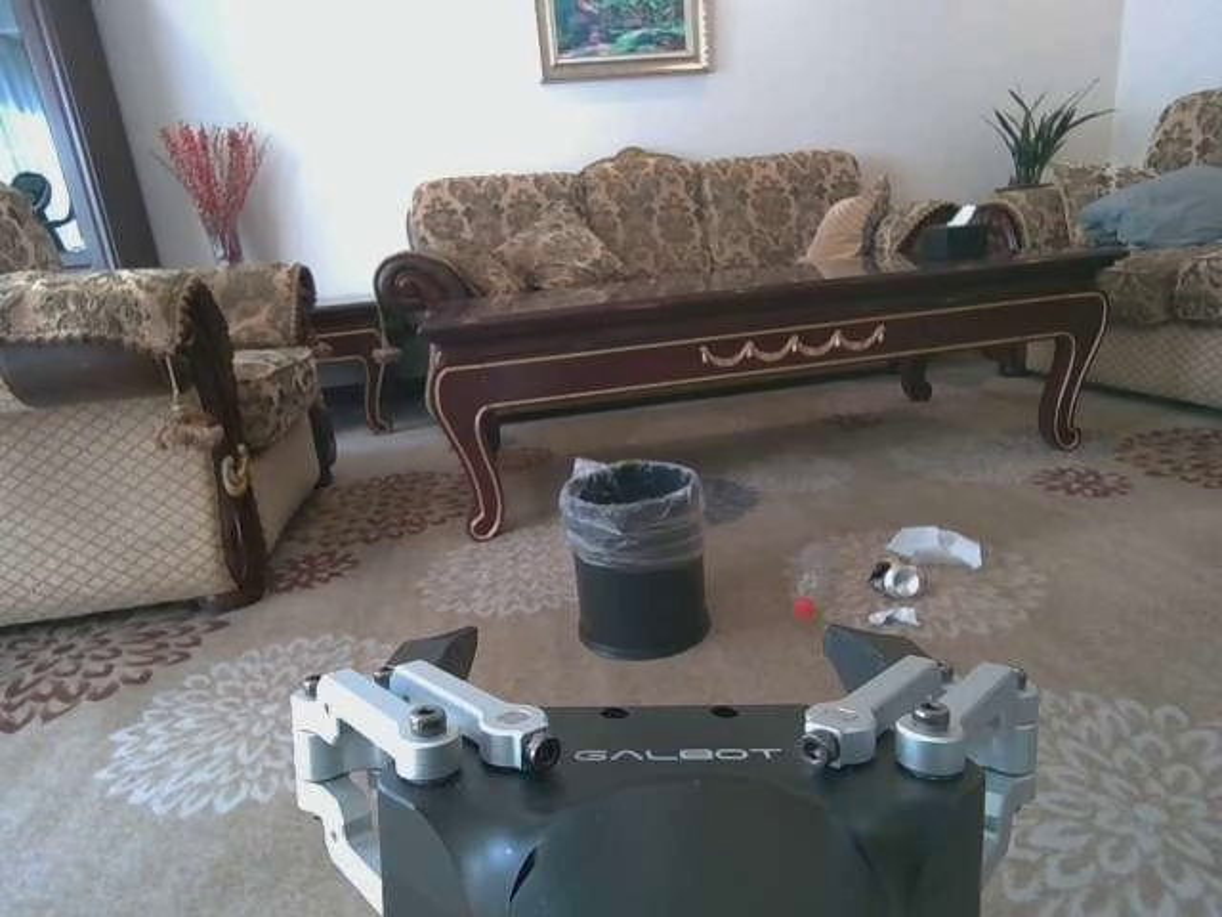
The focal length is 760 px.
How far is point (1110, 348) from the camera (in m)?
2.365
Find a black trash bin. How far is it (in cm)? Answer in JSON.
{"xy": [634, 514], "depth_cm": 112.3}
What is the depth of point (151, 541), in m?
1.415
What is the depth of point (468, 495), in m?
2.103
